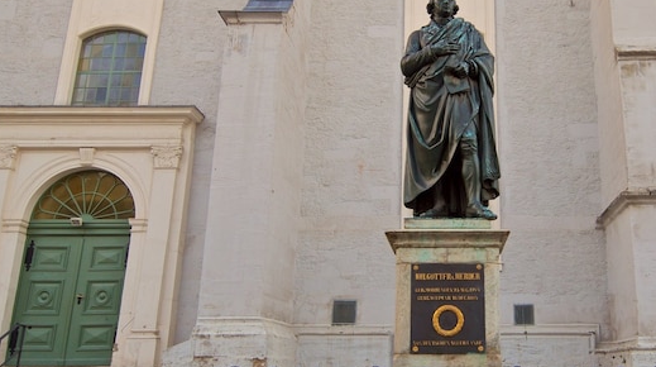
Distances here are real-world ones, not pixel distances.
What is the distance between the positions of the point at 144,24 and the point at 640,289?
1062 cm

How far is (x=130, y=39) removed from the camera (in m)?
14.6

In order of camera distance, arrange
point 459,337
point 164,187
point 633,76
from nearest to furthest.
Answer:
point 459,337 < point 633,76 < point 164,187

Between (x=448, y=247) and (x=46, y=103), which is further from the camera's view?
(x=46, y=103)

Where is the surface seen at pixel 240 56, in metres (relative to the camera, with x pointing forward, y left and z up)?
(11.60, 1.38, 2.10)

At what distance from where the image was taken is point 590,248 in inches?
461

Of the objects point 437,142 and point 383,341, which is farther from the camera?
point 383,341

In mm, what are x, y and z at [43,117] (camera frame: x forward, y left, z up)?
(13687, 5121, 1249)

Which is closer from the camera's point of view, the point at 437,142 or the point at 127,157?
the point at 437,142

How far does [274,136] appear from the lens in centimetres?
1129

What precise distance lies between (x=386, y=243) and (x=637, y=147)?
15.2ft

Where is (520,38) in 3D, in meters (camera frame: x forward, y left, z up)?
(13.04, -3.79, 2.86)

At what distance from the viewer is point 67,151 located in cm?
1363

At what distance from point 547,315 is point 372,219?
356 centimetres

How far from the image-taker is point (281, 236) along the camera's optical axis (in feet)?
37.9

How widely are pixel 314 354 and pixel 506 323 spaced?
333 cm

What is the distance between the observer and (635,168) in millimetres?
10020

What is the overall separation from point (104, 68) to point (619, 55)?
9.96m

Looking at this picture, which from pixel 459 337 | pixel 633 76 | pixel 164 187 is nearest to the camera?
pixel 459 337

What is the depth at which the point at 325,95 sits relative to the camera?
13.4 meters

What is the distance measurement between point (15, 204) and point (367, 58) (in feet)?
22.6

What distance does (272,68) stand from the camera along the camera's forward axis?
11432 mm

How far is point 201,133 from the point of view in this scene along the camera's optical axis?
13.4m
